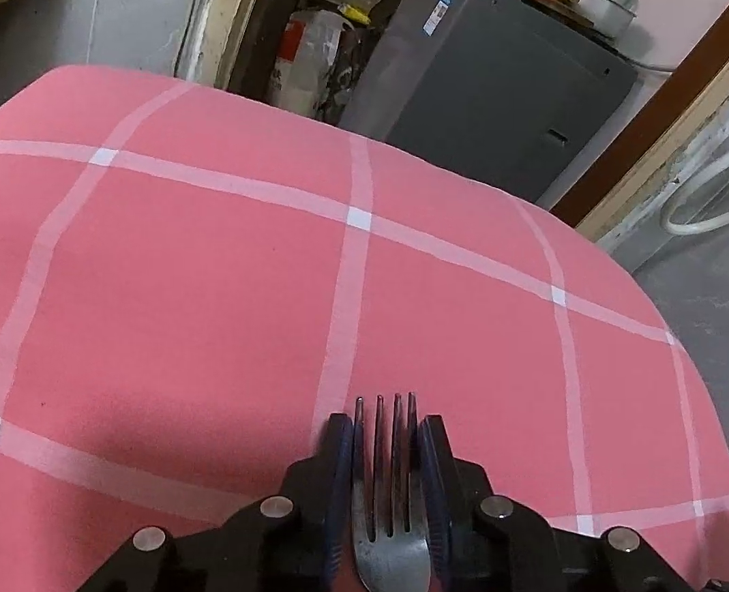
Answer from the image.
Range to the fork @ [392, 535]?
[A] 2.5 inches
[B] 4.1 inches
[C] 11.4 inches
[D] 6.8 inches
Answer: B
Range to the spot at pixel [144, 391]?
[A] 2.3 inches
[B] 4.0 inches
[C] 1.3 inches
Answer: B
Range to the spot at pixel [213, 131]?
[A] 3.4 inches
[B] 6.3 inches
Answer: B
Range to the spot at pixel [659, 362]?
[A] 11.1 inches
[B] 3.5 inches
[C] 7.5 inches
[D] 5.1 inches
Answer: C
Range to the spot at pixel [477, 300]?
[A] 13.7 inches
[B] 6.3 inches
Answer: B
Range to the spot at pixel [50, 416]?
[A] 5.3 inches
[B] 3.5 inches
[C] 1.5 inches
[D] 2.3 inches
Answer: B
